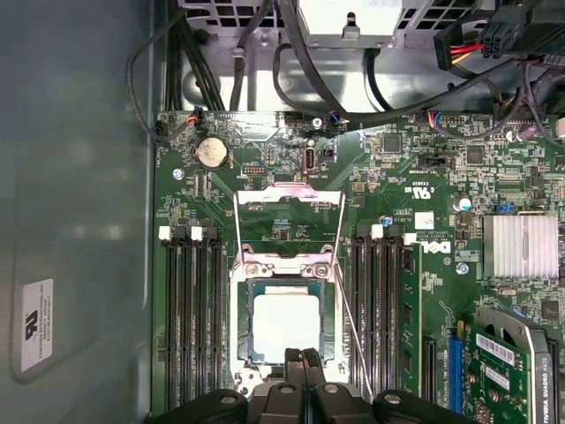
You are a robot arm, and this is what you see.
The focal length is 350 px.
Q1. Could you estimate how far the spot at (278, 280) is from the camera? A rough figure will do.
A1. The spot at (278, 280) sits about 0.23 m away.

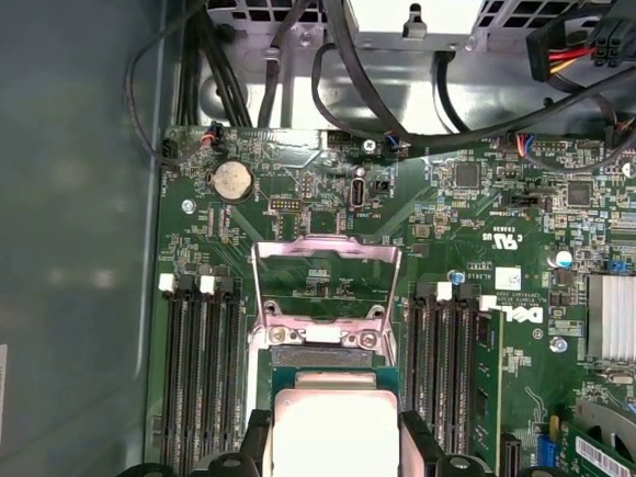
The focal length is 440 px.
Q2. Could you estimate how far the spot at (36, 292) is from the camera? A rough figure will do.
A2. The spot at (36, 292) sits about 0.14 m away.

